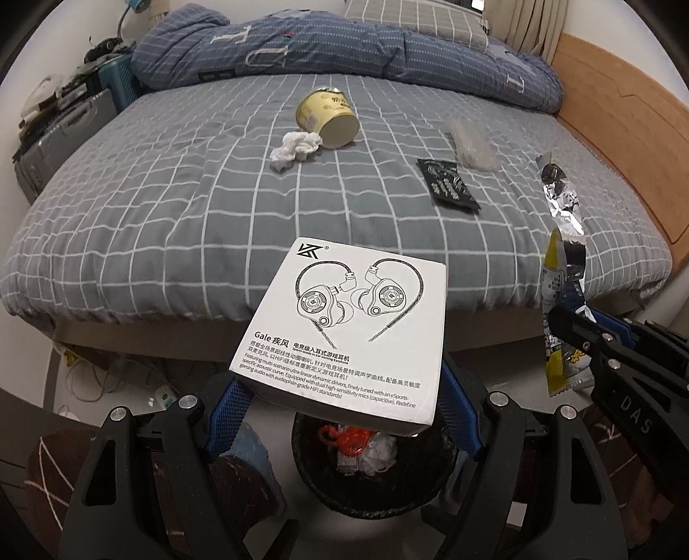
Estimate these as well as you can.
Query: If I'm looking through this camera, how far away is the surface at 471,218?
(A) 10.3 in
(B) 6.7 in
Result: A
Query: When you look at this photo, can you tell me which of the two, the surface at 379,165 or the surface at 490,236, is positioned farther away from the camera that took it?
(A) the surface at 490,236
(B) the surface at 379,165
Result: B
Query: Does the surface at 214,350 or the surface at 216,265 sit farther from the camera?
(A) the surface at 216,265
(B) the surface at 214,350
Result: B
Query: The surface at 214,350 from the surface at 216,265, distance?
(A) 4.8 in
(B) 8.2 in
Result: B
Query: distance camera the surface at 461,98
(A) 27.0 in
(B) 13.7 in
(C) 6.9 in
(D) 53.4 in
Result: A
